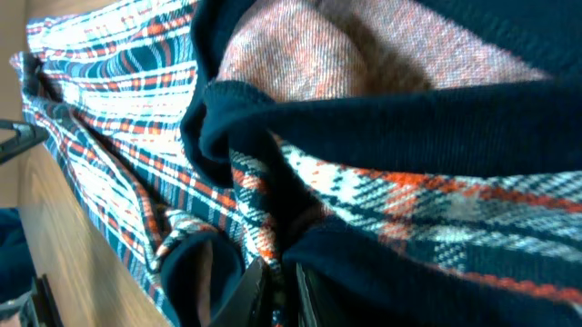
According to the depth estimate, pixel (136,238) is 21.0 centimeters from the camera.
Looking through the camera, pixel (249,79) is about 9.7 centimeters away.
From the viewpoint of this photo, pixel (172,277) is 15.0 centimeters away.
